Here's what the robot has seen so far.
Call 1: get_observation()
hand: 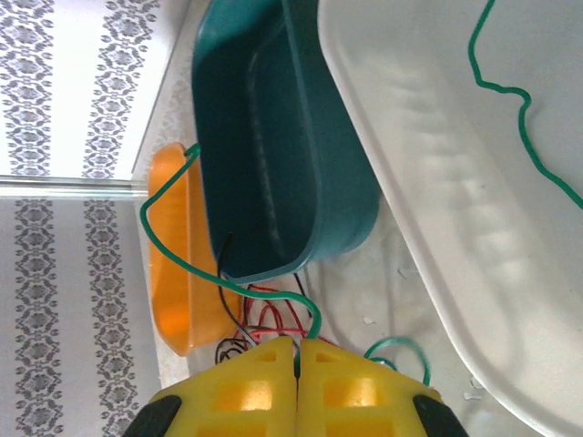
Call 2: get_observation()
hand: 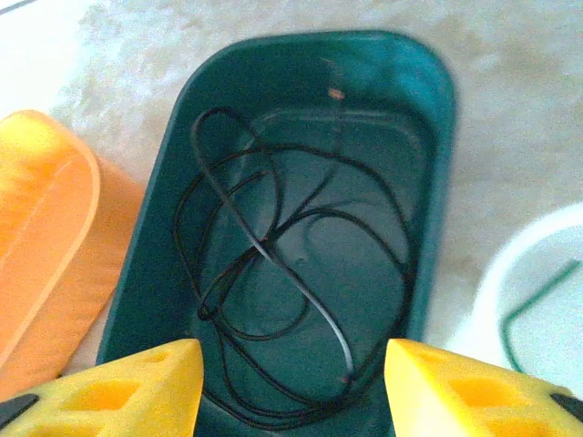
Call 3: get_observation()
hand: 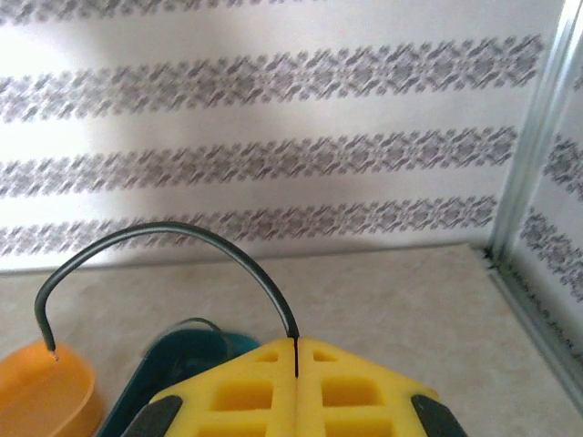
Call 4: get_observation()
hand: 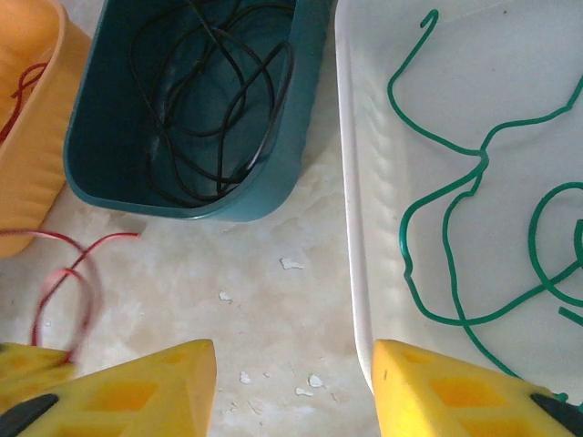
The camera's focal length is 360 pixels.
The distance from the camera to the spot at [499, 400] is six centimetres.
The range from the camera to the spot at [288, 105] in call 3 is fifty-six centimetres.
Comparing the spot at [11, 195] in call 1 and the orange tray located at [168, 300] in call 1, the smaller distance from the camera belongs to the orange tray located at [168, 300] in call 1.
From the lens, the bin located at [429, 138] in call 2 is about twenty-one centimetres away.
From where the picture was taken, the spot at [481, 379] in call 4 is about seven centimetres away.
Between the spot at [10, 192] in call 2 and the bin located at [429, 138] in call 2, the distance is thirty-five centimetres.
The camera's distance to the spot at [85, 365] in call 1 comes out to seventy-two centimetres.
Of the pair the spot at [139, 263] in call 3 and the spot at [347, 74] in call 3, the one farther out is the spot at [139, 263] in call 3.
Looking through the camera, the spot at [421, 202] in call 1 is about sixteen centimetres away.
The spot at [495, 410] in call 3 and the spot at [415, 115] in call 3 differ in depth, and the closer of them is the spot at [495, 410] in call 3.
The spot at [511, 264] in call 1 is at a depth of seventeen centimetres.
